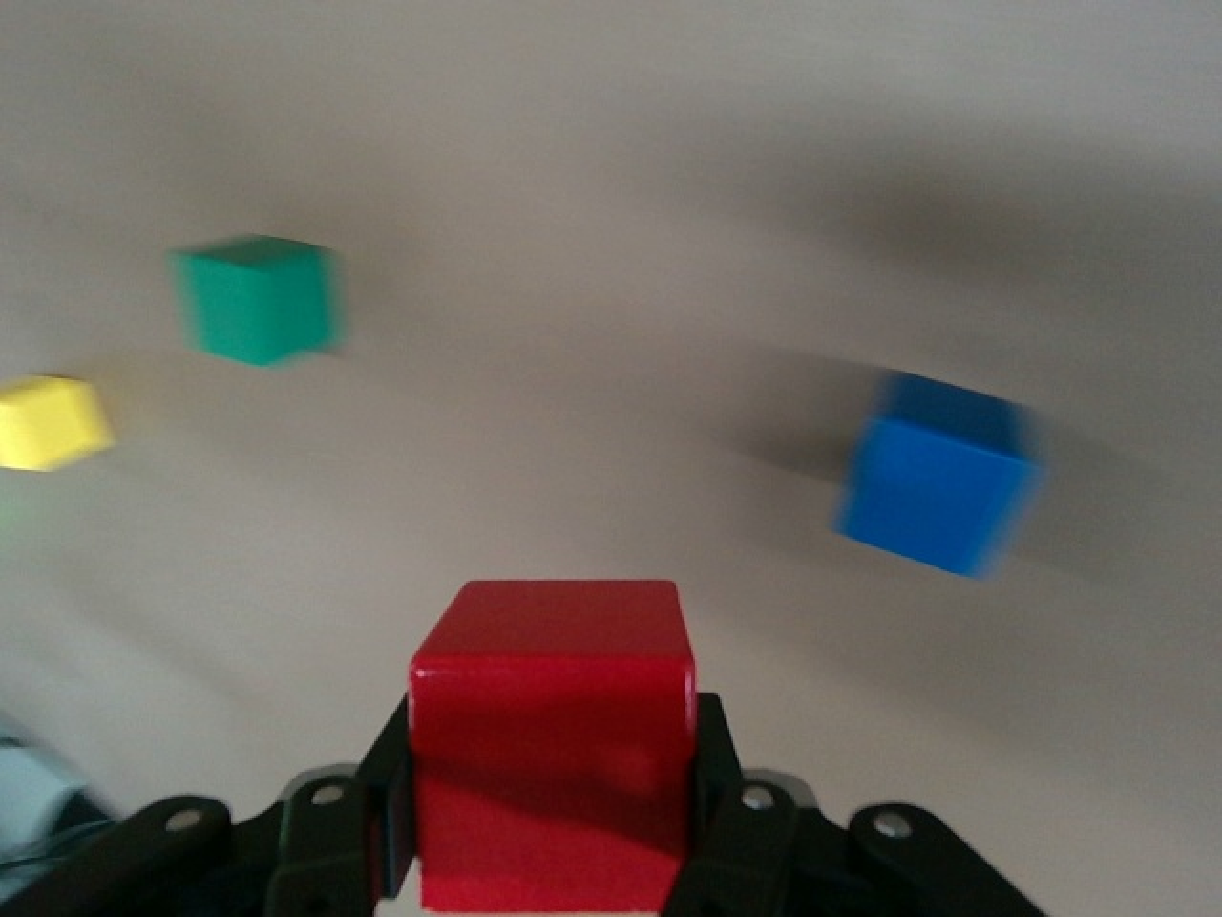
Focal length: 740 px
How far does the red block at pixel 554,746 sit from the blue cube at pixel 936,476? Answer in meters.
Just about 0.168 meters.
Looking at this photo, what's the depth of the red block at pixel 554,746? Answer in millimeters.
134 millimeters or so.
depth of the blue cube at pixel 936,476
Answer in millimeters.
Estimated at 244 millimeters.
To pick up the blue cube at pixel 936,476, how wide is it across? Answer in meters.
Looks like 0.054 meters.
